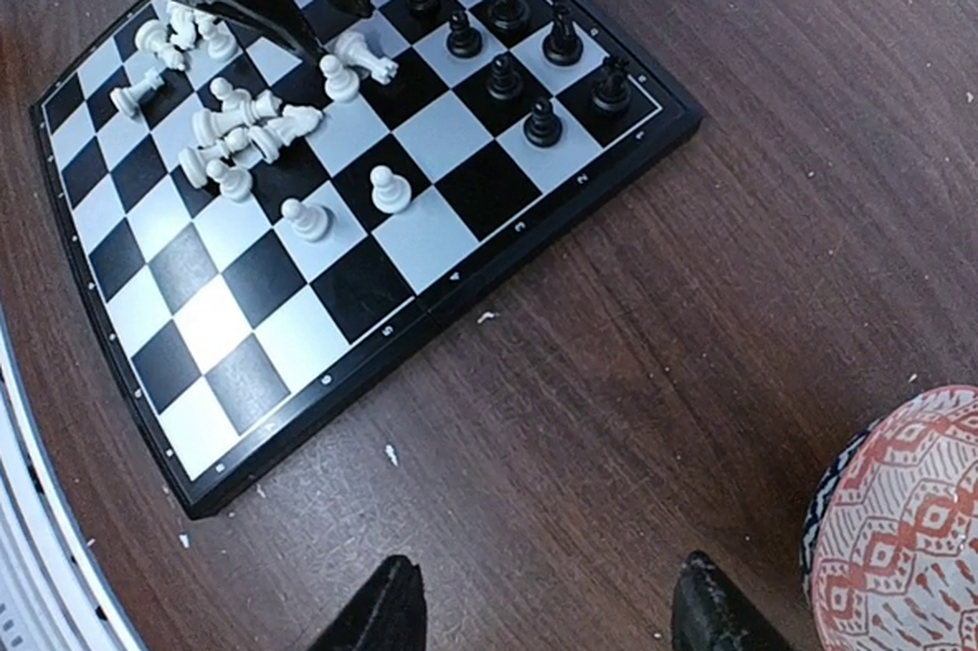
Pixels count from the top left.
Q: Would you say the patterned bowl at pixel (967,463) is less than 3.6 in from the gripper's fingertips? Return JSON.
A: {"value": false}
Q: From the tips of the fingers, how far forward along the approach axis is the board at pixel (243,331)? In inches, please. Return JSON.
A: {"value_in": 4.8}
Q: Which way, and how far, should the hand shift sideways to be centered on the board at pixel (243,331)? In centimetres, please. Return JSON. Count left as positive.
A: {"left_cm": 12.4}
